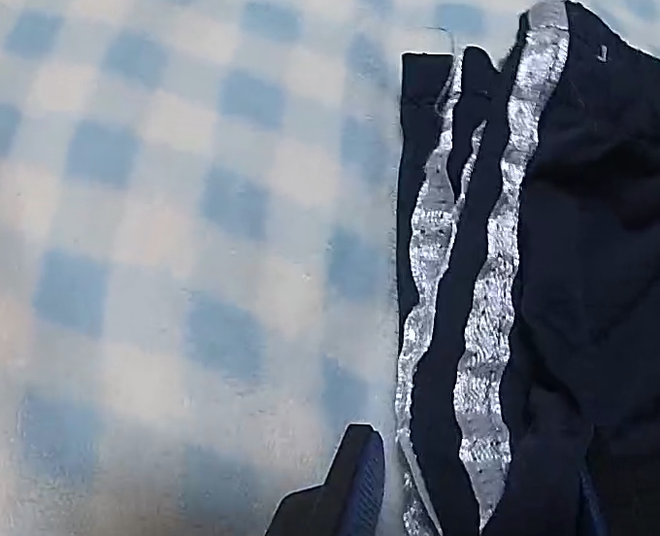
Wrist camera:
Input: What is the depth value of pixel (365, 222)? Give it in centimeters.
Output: roughly 12.7 centimeters
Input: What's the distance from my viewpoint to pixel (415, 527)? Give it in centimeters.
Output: roughly 9.8 centimeters
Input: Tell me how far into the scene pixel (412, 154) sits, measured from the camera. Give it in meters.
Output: roughly 0.137 meters
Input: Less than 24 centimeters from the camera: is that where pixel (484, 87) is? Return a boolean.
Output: true
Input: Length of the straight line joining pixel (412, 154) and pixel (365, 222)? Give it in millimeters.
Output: roughly 22 millimeters
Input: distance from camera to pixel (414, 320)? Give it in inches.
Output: roughly 4.6 inches
